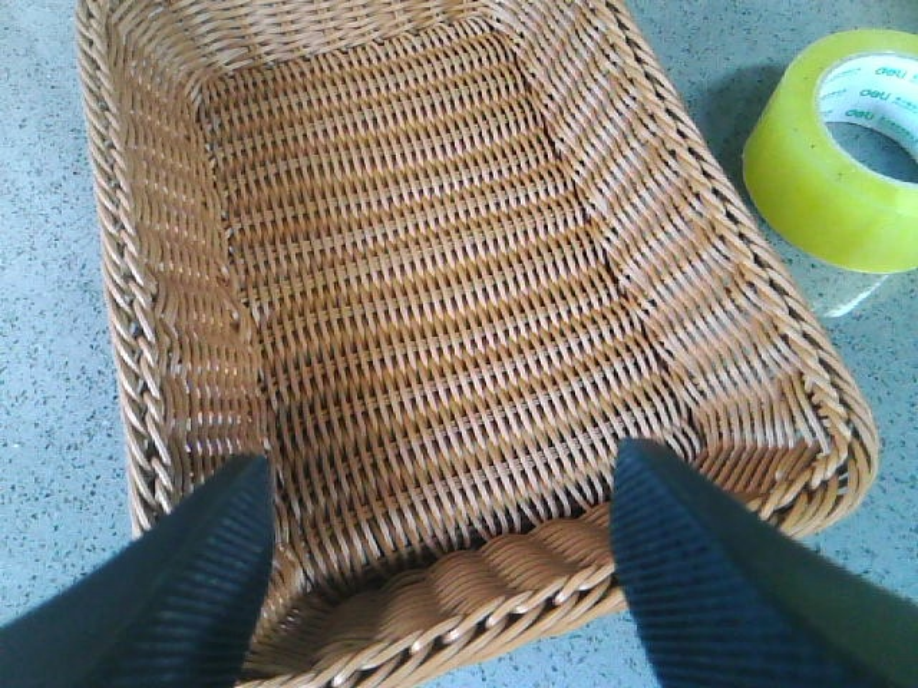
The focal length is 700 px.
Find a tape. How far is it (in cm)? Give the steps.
Pixel: (836, 208)
Opposite edges: (830, 36), (830, 261)
Apparent size = 261 - 36 = 225 px
Real size ≈ 11.0 cm
Depth = focal length * real size / apparent size = 700 * 11.0 / 225 = 34.2 cm
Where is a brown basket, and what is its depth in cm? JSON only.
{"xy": [432, 250], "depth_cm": 33.0}
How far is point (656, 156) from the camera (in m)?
0.301
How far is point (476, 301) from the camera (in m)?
0.319
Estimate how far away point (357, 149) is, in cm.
35.4
